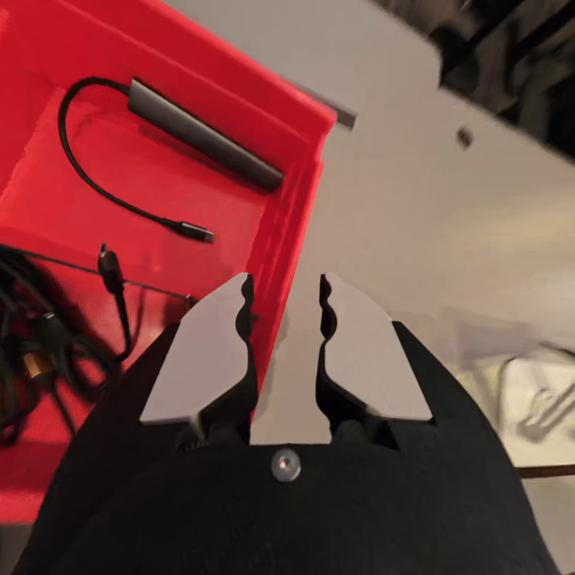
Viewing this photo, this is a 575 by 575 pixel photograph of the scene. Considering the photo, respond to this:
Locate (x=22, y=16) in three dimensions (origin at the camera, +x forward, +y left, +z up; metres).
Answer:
(0.154, 0.158, 0.162)

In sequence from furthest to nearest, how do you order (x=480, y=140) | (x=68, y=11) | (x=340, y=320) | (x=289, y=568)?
(x=480, y=140) > (x=68, y=11) > (x=340, y=320) > (x=289, y=568)

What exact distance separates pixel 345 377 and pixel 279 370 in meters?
0.19

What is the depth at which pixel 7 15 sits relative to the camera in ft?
0.50

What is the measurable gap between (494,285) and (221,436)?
0.50 meters

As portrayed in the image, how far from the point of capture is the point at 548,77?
1.70 m

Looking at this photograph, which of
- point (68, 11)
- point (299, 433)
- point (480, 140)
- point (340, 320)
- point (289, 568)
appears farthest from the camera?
point (480, 140)

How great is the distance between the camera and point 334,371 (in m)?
0.07

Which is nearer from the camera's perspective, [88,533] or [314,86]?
[88,533]

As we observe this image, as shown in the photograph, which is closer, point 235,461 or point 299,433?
point 235,461

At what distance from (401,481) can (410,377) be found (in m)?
0.03

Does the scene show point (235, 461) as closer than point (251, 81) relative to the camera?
Yes

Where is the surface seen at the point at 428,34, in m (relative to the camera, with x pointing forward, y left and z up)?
(1.374, -0.771, 1.370)

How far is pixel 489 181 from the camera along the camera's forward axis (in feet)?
1.38

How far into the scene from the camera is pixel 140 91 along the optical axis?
0.17 m

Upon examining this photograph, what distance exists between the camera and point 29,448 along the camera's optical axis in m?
0.17

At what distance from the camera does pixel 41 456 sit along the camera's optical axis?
0.17 m

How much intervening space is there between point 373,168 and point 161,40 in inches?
9.34

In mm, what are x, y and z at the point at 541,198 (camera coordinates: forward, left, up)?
(464, -475, 165)

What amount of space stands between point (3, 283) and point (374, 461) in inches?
9.26

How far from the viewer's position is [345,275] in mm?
282

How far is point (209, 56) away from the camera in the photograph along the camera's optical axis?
154 mm

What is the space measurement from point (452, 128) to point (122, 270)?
50.4 centimetres
